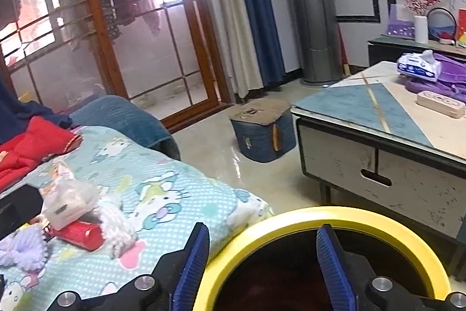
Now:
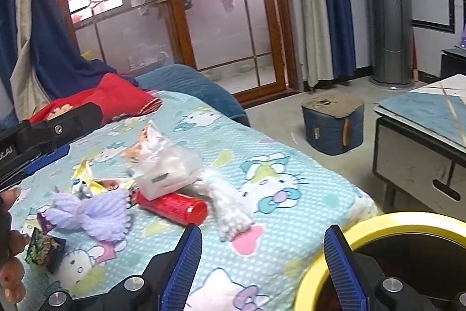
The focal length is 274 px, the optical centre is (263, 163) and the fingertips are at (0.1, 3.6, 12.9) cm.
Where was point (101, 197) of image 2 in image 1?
[23, 233]
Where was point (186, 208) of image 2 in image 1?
[84, 233]
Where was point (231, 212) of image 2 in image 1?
[112, 232]
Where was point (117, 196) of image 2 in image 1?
[34, 230]
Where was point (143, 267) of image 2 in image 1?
[56, 288]
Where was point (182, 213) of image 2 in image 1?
[81, 238]
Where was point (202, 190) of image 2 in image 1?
[99, 215]
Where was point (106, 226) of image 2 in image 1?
[28, 257]
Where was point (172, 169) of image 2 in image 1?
[69, 201]
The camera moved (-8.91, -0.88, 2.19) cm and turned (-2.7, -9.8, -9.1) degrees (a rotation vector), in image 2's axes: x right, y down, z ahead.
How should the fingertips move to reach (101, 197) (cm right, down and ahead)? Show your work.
Same point in image 1: (23, 233)
Lens distortion: too large to triangulate
Depth ~ 27.8 cm
Right of the camera ~ -18.9 cm
Down from the camera ~ 4.0 cm
From the fingertips = (right, down, depth) - fingertips = (-18.9, 4.0, 27.8) - (0.1, 3.6, 12.9) = (-19.0, 0.4, 14.9) cm
Would the fingertips close on that exact spot? no
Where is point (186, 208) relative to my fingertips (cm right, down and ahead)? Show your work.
Same point in image 1: (84, 233)
Lens distortion: too large to triangulate
Depth ~ 27.3 cm
Right of the camera ~ -8.0 cm
Down from the camera ~ 4.6 cm
From the fingertips = (right, down, depth) - fingertips = (-8.0, 4.6, 27.3) - (0.1, 3.6, 12.9) = (-8.1, 1.0, 14.4) cm
Would the fingertips close on that exact spot? no
